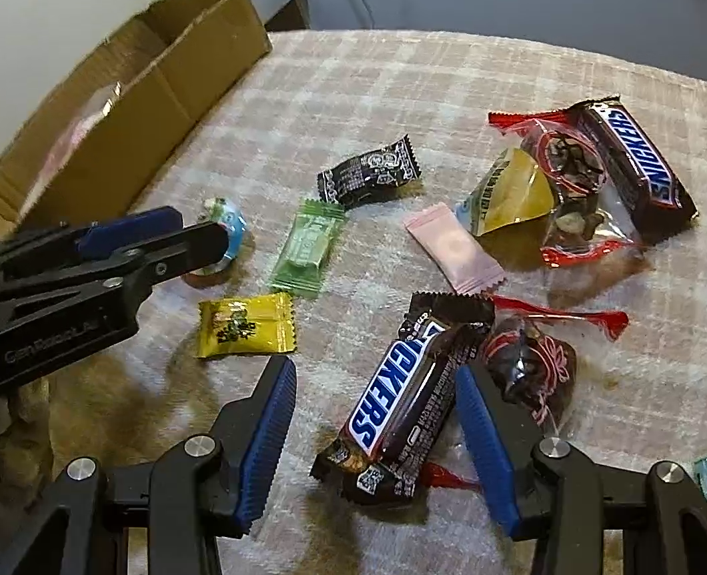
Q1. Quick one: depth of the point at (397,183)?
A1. 19 cm

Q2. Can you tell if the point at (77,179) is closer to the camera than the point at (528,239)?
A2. no

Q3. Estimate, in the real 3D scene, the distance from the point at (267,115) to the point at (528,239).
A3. 18 cm

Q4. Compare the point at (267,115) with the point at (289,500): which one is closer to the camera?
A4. the point at (289,500)

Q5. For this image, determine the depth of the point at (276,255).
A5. 20 cm

